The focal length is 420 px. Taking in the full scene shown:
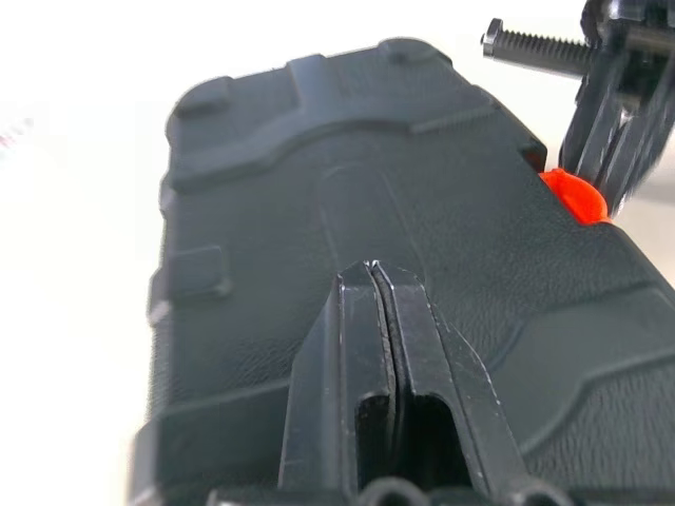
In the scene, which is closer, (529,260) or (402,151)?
(529,260)

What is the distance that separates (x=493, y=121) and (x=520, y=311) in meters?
0.082

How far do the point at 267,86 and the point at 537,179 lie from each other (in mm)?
119

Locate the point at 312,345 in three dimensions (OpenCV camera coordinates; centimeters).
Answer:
(-0.4, 1.5, 6.8)

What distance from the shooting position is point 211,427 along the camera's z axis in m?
0.091

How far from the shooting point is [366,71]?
0.600 ft

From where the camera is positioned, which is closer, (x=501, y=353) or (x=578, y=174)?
(x=501, y=353)

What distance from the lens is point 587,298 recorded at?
10.2 cm

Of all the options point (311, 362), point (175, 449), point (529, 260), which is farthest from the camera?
point (529, 260)

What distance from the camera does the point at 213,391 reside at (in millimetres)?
98

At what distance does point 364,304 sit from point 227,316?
55mm

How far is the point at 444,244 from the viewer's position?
0.119 meters

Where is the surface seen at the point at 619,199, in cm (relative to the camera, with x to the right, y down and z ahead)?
(8.7, -1.6, 12.7)

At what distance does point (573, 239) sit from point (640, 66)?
6.1 cm

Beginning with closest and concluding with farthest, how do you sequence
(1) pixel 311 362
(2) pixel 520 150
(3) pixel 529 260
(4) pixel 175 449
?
(1) pixel 311 362
(4) pixel 175 449
(3) pixel 529 260
(2) pixel 520 150

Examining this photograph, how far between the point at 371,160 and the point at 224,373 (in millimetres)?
86

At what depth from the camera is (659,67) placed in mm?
125

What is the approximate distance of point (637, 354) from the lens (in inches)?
3.57

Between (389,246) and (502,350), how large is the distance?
0.135 feet

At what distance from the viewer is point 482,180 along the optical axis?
0.134 meters

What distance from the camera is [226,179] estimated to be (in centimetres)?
15.0

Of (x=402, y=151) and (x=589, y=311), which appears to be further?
(x=402, y=151)

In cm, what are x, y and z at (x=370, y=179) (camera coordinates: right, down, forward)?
(1.1, -2.5, 14.0)
